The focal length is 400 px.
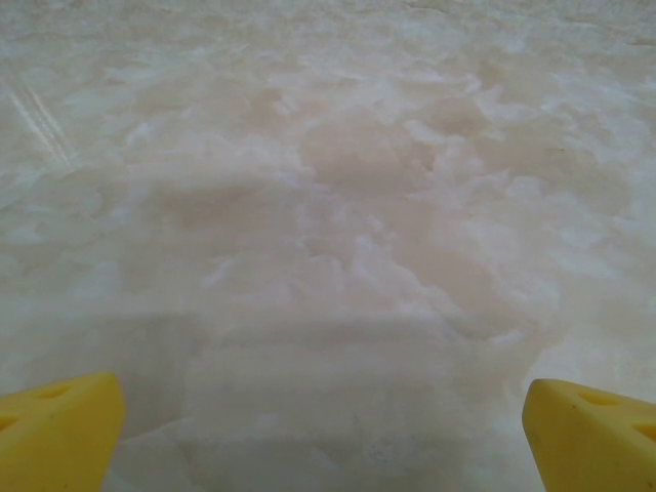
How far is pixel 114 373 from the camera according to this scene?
14.4 cm

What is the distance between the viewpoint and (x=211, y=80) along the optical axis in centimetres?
24.9

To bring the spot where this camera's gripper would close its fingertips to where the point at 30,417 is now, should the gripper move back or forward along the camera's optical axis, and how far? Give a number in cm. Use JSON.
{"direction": "back", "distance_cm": 2.3}

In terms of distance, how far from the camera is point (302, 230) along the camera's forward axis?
0.599ft

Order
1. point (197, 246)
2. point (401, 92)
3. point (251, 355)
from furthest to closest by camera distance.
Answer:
point (401, 92)
point (197, 246)
point (251, 355)

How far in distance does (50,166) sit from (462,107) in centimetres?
22.8

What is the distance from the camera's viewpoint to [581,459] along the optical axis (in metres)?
0.075

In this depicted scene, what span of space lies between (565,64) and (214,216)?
0.831 feet

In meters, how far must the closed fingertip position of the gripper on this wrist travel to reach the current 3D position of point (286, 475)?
0.050

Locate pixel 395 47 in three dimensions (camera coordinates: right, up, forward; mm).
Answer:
(51, 139, 276)

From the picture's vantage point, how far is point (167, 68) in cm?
25.7

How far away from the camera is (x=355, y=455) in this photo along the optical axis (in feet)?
0.425

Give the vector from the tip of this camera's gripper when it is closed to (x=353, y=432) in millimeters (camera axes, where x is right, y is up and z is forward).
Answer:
(10, -27, 40)

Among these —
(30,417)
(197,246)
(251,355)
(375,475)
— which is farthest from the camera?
(197,246)

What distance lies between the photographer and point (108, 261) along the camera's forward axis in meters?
0.171

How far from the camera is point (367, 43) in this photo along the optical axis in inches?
10.96

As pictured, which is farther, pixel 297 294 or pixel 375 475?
pixel 297 294

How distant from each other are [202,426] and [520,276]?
138 mm

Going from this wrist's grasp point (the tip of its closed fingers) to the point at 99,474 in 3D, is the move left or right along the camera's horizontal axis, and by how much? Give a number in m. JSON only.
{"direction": "left", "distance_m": 0.049}

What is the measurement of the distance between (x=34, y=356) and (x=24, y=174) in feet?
0.338

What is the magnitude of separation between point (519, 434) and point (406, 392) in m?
0.039

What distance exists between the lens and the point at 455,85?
0.822 ft

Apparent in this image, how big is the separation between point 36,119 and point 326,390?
0.722ft

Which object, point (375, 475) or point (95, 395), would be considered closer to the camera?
point (95, 395)

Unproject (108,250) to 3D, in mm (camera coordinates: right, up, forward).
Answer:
(-93, -1, 175)

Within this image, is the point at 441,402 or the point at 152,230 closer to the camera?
the point at 441,402

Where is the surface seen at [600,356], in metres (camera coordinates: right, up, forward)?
(0.105, -0.040, 0.150)
